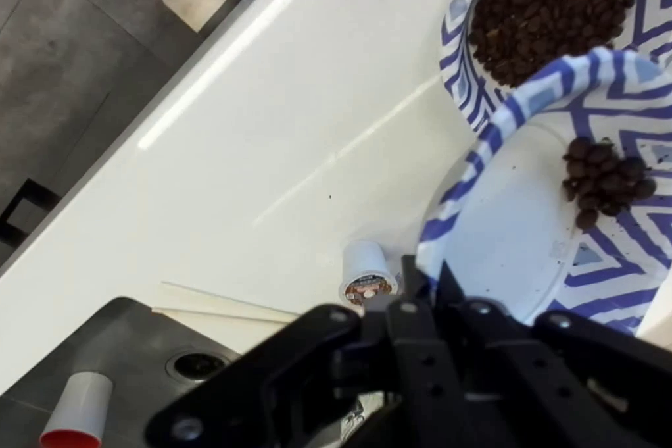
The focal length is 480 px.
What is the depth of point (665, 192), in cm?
17.7
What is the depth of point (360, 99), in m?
0.342
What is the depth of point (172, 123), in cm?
34.6
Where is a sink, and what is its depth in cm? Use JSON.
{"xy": [125, 341], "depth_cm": 78.5}
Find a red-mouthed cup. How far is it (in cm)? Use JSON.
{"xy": [82, 401], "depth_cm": 78.8}
